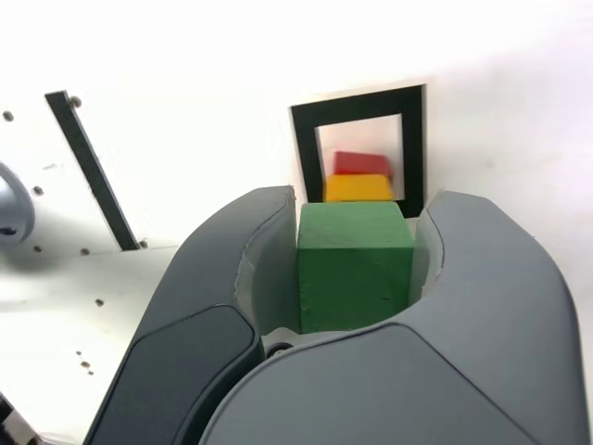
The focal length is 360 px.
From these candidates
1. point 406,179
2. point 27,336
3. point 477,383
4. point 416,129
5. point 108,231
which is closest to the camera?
point 477,383

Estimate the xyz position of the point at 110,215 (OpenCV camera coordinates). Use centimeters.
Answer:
(-16.9, -0.7, 33.3)

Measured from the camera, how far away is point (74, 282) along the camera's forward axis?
0.380 m

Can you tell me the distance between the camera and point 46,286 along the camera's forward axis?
0.386 metres

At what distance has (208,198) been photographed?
0.315m

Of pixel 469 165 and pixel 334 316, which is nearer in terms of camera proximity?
pixel 334 316

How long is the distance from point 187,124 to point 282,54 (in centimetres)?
9.1

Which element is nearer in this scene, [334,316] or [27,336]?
[334,316]

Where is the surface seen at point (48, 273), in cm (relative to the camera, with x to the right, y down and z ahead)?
(-25.8, 5.4, 37.7)

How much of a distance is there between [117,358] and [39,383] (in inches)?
5.62

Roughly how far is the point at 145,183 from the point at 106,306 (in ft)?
0.549

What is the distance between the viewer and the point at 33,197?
13.04 inches

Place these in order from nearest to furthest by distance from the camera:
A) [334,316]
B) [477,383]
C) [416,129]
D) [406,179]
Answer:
[477,383] < [334,316] < [416,129] < [406,179]

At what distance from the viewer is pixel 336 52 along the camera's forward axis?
24.8 cm

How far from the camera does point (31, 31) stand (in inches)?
10.25

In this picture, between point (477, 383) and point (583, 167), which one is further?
point (583, 167)

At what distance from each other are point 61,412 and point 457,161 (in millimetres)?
602

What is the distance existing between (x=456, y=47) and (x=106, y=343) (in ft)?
1.504

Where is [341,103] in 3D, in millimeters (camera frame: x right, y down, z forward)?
(35, -88, 265)

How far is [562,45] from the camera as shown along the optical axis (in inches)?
9.17

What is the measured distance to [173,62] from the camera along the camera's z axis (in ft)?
0.859

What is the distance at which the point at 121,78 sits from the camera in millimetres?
271

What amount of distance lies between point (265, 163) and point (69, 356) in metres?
0.364
